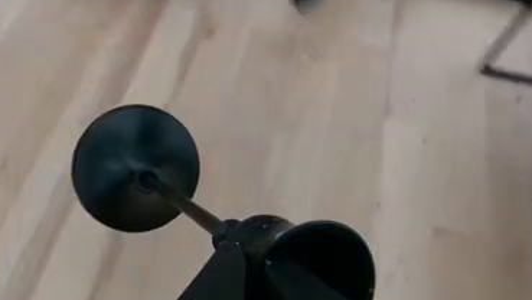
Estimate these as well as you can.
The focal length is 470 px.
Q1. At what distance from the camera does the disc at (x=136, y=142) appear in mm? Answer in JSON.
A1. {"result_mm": 177}

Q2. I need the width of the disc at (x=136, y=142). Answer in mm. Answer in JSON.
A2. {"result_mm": 50}

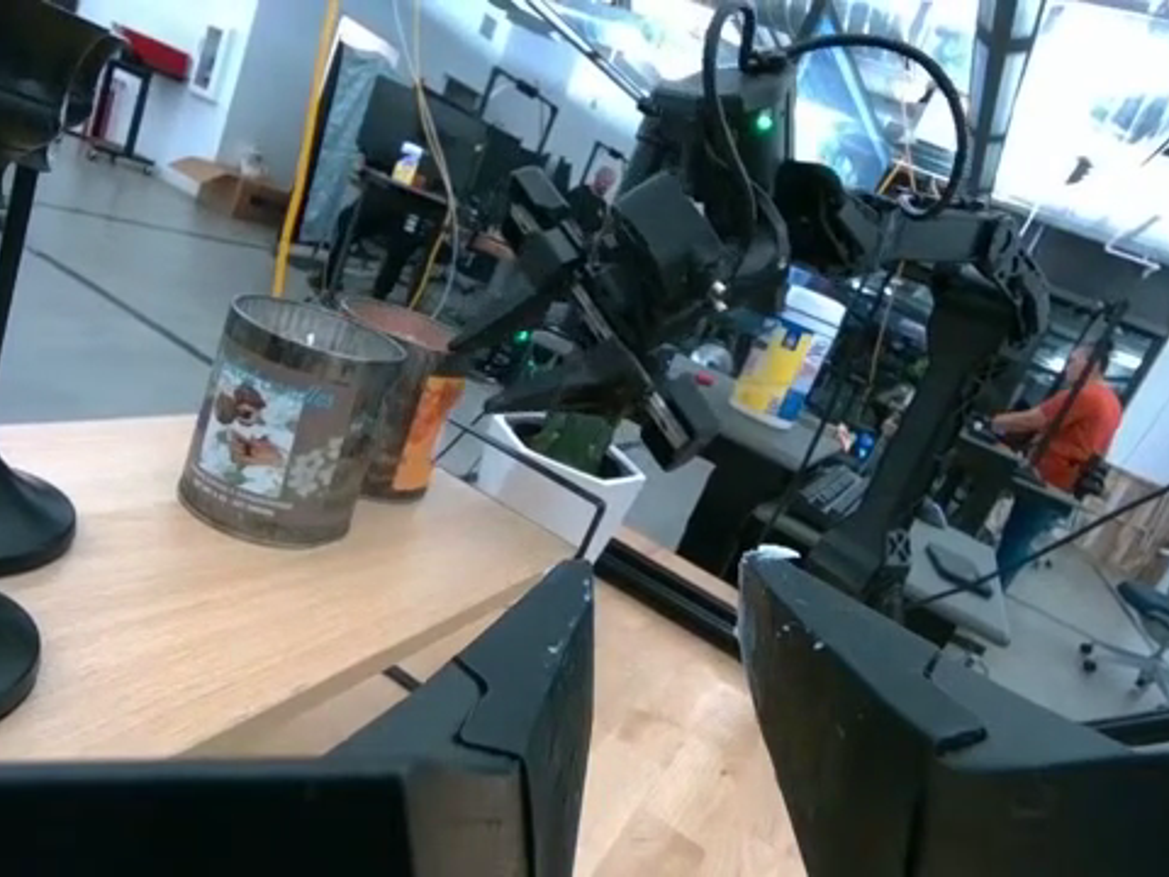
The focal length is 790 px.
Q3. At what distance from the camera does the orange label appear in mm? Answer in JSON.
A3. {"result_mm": 414}

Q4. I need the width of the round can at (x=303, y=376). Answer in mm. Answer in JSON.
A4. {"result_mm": 67}

